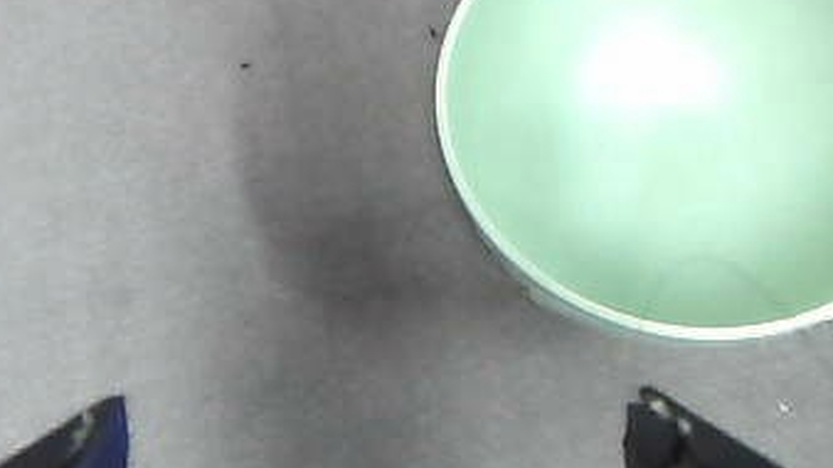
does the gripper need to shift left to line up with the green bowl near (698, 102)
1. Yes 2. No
2
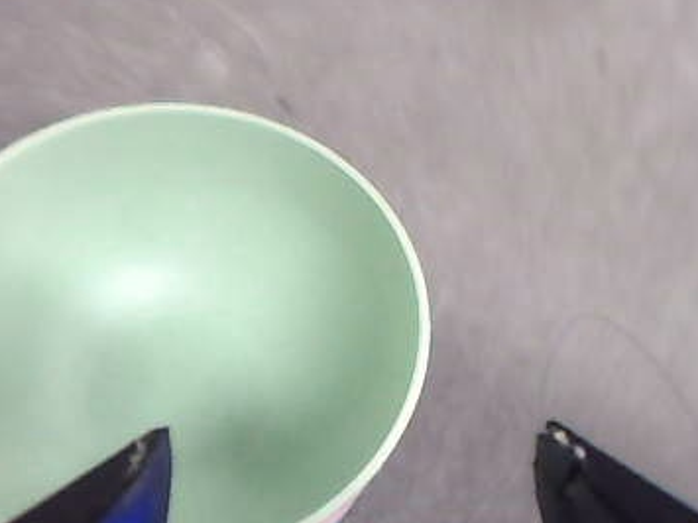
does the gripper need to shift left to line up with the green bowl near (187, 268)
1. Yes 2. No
1
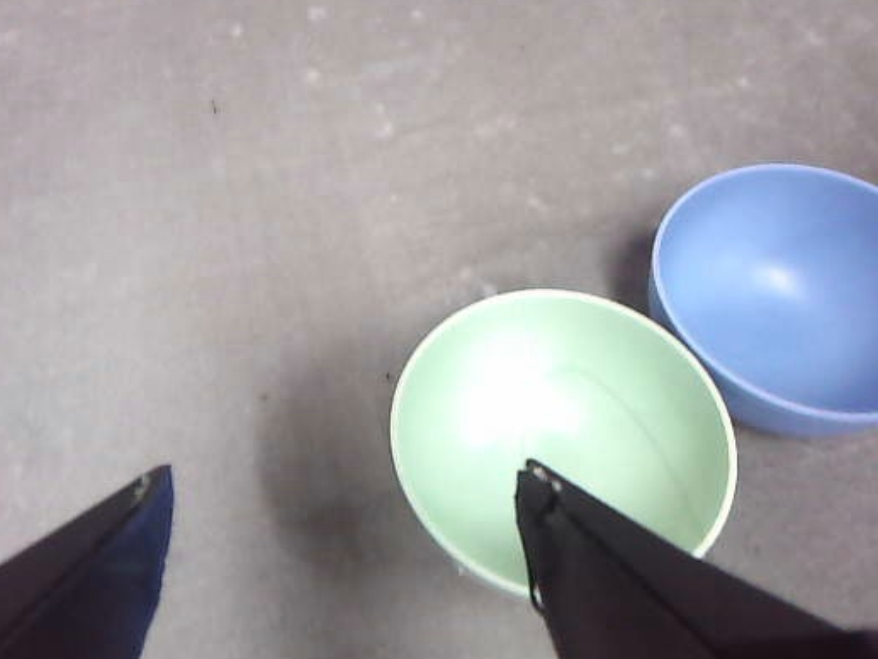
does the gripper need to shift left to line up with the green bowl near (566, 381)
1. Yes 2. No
2
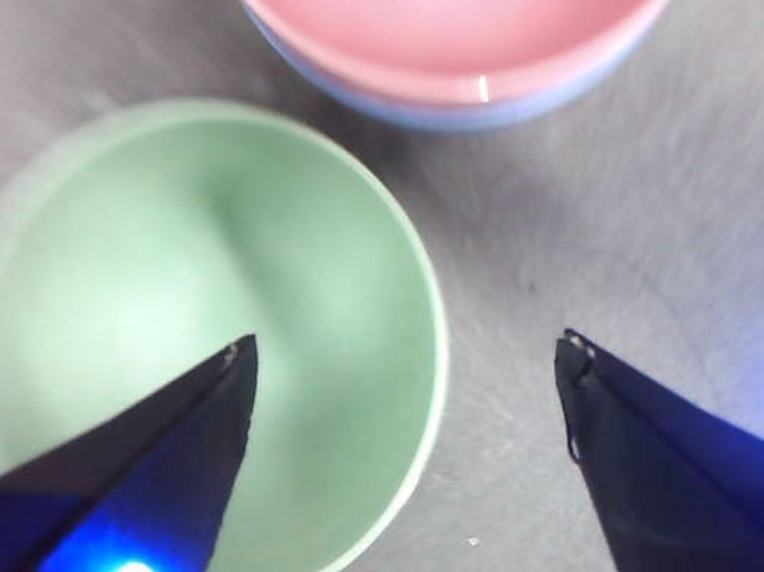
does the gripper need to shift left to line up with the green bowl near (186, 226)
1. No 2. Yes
2
